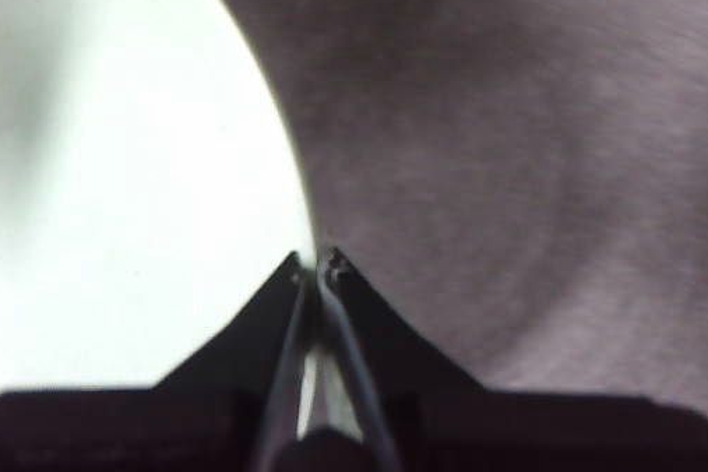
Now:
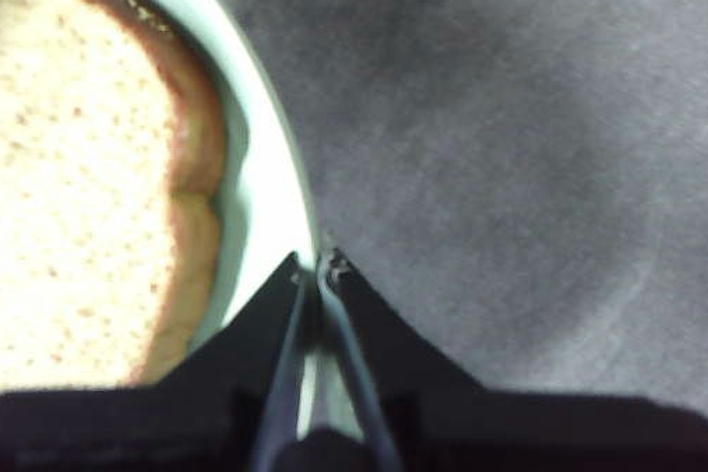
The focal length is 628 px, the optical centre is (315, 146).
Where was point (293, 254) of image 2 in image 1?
on the gripper
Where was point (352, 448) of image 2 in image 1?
on the gripper
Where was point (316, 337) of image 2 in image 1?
on the gripper
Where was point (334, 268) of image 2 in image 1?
on the gripper
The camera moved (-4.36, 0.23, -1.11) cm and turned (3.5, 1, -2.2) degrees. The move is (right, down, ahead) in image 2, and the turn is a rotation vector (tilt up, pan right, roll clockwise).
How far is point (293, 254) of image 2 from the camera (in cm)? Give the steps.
Match in image 1: it moves with the camera, so can't triangulate
Depth ~ 12.6 cm
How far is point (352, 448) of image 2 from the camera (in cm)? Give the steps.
Match in image 1: it moves with the camera, so can't triangulate
Depth ~ 7.0 cm
